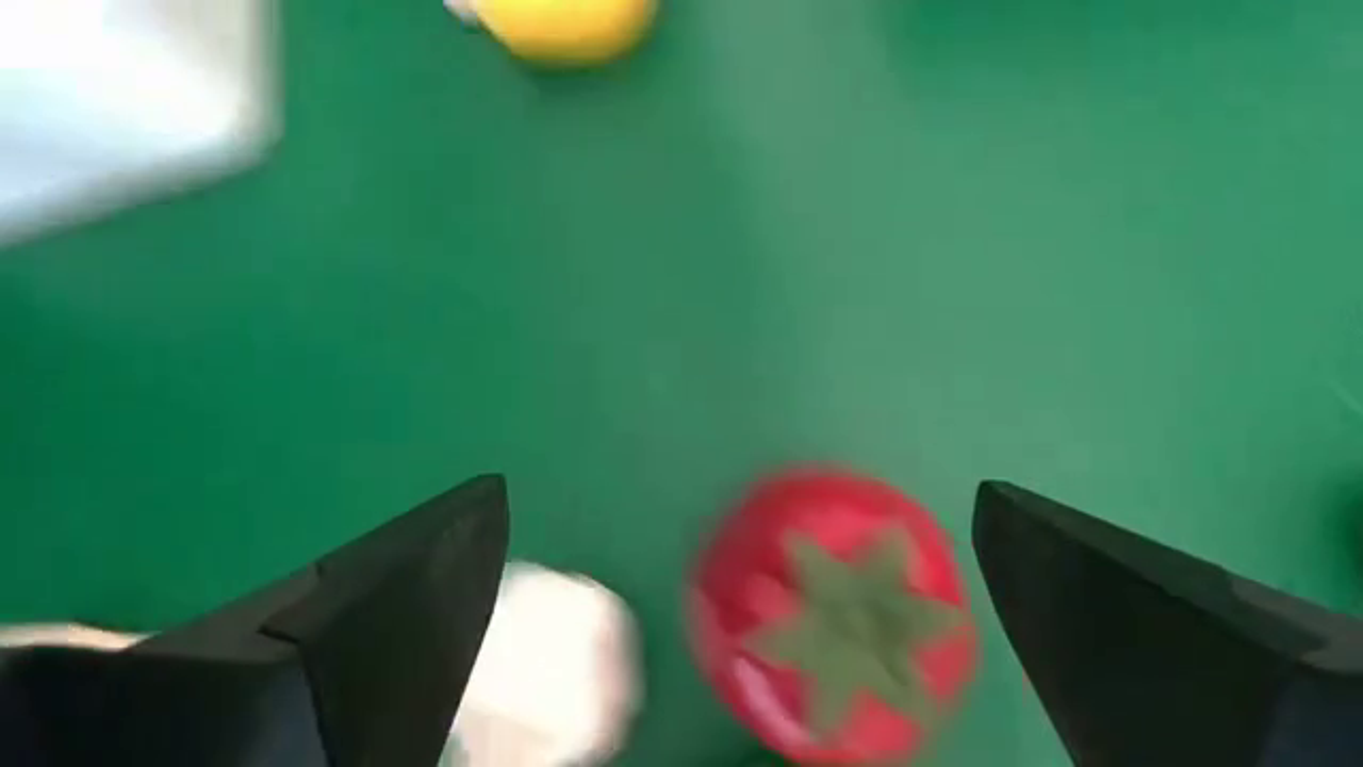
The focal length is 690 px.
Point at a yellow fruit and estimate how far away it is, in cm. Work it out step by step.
Position in the image: (565, 33)
Opposite edges: (490, 33), (644, 33)
Size in the image = 644 - 490 = 154 px
Real size ≈ 5.8 cm
Distance = focal length × real size / size in the image = 690 × 5.8 / 154 = 26.0 cm
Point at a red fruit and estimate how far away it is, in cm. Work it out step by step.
Position in the image: (831, 616)
Opposite edges: (742, 721), (929, 515)
Size in the image = √((929 - 742)² + (721 - 515)²) = 278 px
Real size ≈ 6.3 cm
Distance = focal length × real size / size in the image = 690 × 6.3 / 278 = 15.6 cm
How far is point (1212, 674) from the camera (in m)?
0.065
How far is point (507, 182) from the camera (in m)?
0.262
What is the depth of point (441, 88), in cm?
27.9
